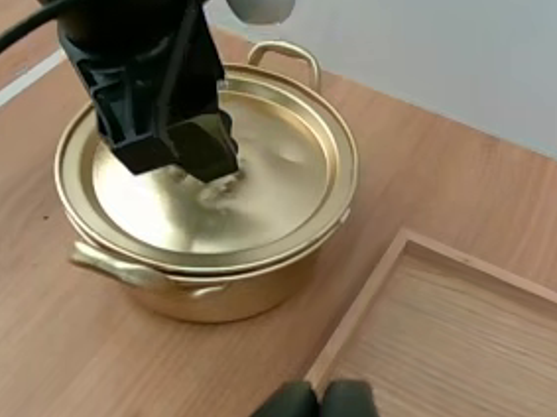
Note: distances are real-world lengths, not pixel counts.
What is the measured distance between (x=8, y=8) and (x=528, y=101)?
1.428ft

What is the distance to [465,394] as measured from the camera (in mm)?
418

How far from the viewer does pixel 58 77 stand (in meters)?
0.617

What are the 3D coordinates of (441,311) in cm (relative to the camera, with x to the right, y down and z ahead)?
(9.9, 6.3, 45.6)

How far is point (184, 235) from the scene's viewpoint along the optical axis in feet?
1.356

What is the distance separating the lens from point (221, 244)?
408 millimetres

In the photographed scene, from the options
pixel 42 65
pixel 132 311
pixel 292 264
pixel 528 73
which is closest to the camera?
pixel 292 264

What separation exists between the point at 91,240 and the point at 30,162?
17.1 cm

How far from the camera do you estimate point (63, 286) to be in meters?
0.480

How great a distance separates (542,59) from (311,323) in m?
0.245

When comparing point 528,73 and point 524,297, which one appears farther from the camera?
point 528,73

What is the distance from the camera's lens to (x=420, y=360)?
1.421 ft

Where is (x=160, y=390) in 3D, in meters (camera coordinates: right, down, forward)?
(-0.063, 0.099, 0.431)

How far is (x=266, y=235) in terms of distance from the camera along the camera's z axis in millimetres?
415

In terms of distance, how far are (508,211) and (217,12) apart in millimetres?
301

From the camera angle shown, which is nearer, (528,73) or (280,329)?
(280,329)

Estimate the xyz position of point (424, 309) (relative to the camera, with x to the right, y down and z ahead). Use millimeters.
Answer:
(88, 62, 457)

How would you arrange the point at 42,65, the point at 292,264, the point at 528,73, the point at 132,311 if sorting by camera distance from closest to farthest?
the point at 292,264, the point at 132,311, the point at 528,73, the point at 42,65

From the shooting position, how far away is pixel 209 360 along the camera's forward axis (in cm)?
44.5

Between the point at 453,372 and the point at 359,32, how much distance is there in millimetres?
283

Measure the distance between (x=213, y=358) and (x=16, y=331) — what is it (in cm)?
11.1

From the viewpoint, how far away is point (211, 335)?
0.456m
